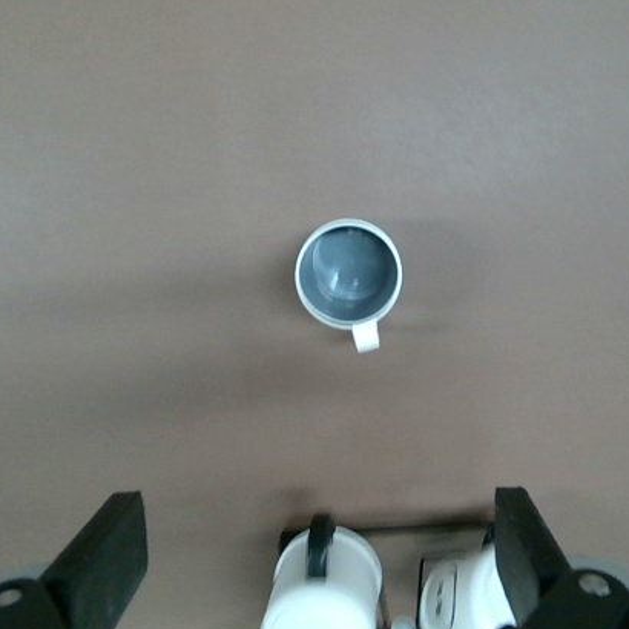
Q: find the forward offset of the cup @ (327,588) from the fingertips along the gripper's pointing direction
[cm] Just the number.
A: 25.7
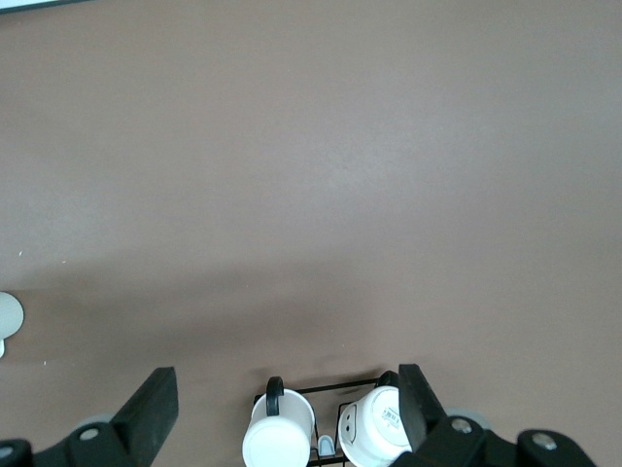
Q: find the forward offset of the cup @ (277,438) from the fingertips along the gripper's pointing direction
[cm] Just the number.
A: 27.9
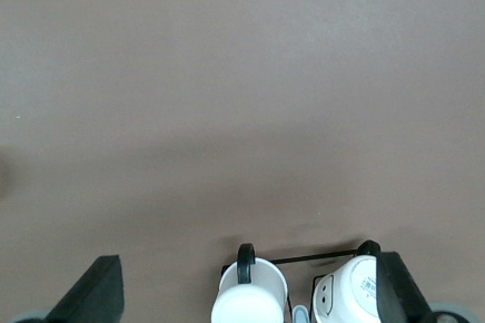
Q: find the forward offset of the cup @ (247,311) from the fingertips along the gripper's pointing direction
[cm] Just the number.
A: 31.5
